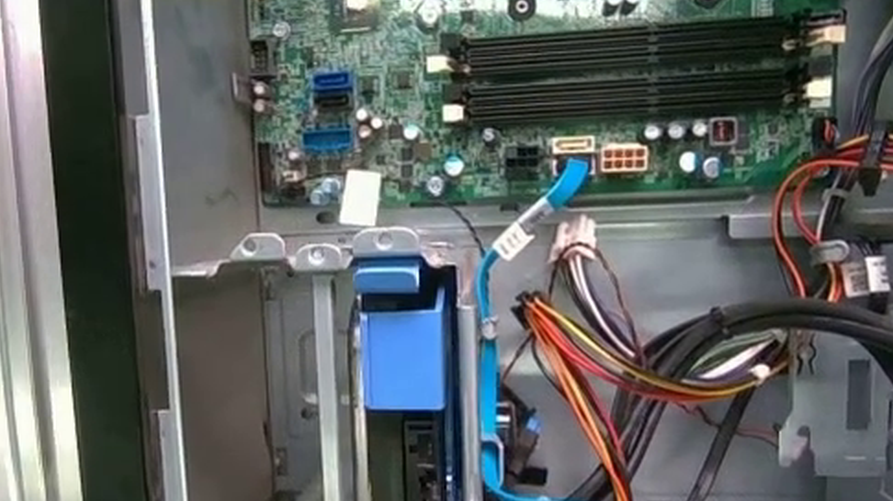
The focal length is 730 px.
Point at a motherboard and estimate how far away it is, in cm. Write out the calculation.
Location: (471, 24)
Endpoints: (250, 33), (842, 33)
Span in the image = 842 − 250 = 592 px
Actual span ≈ 24.5 cm
Depth = focal length × actual span ÷ span in the image = 730 × 24.5 ÷ 592 = 30.2 cm
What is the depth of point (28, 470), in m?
0.400
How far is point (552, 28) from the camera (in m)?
0.314
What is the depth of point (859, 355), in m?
0.269
